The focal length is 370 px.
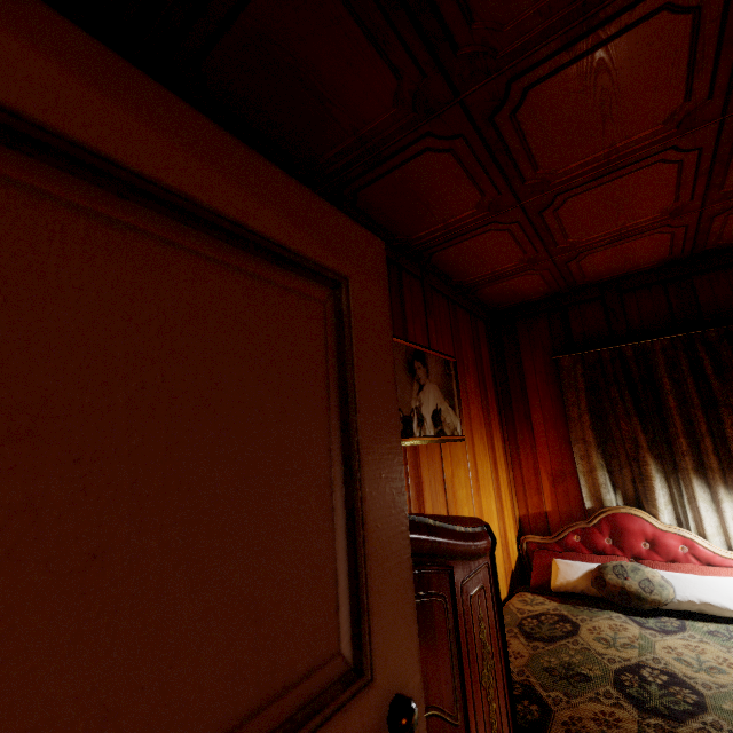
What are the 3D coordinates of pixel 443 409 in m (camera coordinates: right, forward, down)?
(0.53, 2.52, 0.30)

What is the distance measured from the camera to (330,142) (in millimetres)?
1561

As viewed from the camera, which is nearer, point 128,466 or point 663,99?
point 128,466

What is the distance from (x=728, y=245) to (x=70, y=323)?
12.7 ft

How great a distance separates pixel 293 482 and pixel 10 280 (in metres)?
0.38

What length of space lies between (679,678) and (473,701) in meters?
1.28

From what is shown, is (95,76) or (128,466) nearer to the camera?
(128,466)

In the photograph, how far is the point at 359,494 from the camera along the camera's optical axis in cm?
64

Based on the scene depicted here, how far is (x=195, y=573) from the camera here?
398mm

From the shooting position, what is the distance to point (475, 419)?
117 inches

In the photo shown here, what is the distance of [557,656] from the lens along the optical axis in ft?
6.27

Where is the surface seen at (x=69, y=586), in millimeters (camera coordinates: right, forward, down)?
(-255, 315, 189)

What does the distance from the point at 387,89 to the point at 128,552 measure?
62.4 inches

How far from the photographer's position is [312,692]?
0.50 metres

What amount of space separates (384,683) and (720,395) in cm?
321

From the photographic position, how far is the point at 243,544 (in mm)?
448

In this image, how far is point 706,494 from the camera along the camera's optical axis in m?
2.60

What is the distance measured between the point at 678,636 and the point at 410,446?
6.01 ft

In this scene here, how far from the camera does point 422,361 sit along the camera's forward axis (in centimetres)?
239

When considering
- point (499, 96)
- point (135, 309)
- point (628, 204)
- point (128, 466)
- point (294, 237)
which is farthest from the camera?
point (628, 204)

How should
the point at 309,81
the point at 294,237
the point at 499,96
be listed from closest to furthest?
the point at 294,237 < the point at 309,81 < the point at 499,96

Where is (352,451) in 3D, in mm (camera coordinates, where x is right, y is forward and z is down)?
(-26, 659, 153)

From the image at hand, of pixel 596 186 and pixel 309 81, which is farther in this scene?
pixel 596 186
